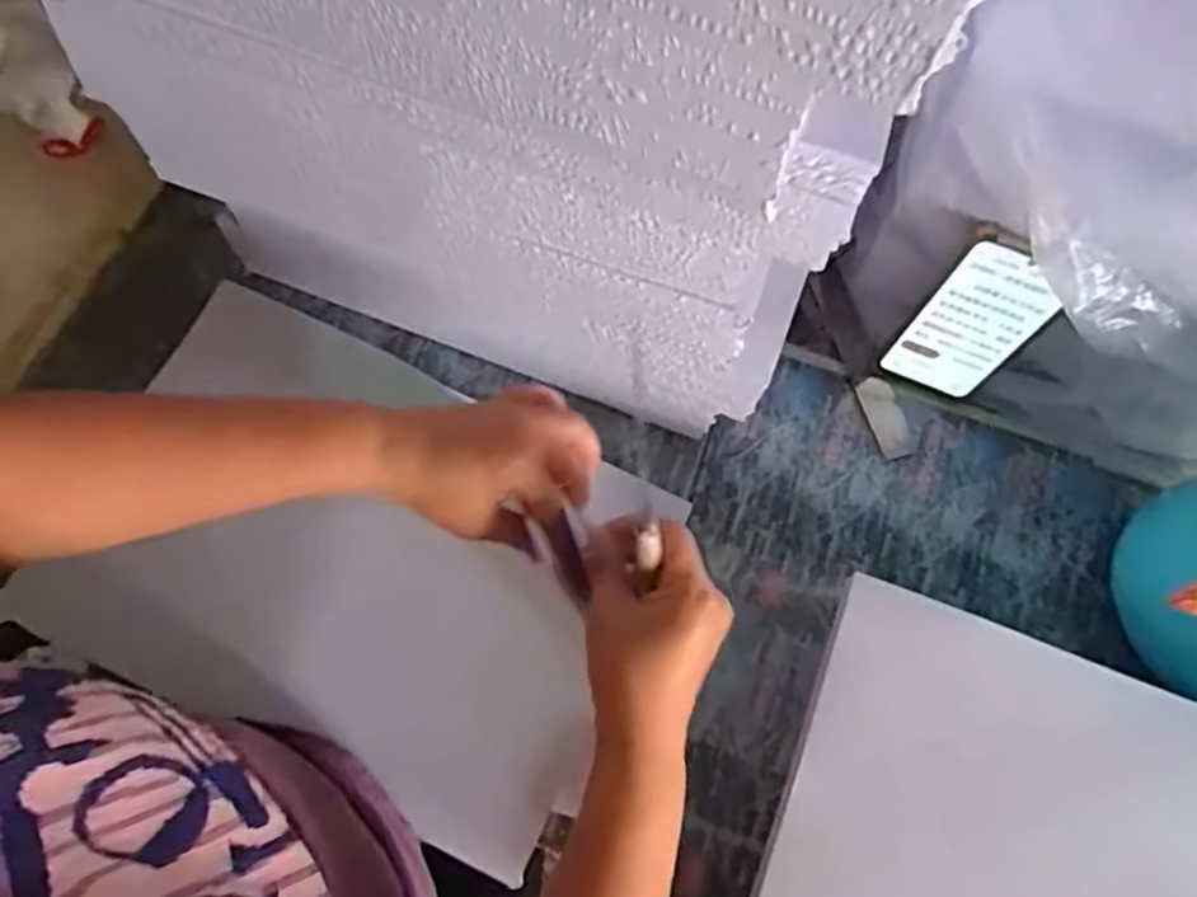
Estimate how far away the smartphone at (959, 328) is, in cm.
56.3
